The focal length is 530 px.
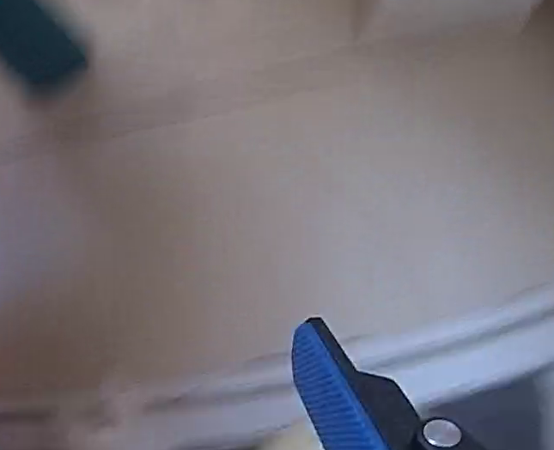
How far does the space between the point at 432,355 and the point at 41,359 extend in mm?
313

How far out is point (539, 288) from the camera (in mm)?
401

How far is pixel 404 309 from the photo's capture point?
40.0 centimetres

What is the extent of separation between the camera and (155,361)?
1.308ft

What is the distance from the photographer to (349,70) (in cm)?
43.2

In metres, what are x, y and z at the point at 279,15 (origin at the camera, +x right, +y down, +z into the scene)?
(0.009, -0.182, 0.442)

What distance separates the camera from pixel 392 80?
42.9cm

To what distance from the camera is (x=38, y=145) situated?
432 millimetres

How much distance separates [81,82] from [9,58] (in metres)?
0.095

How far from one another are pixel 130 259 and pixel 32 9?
211mm

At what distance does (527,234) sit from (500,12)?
0.597ft

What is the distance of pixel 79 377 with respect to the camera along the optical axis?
39.7cm

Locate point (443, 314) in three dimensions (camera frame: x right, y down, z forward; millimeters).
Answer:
(133, 69, 397)

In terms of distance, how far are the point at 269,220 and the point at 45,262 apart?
0.629ft

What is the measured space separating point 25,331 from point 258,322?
196 millimetres

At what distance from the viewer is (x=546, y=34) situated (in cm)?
42.9

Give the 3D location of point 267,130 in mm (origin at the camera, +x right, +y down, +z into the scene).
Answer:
(-7, -76, 427)

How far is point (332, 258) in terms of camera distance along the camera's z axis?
41.1 cm

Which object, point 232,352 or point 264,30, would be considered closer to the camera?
point 232,352
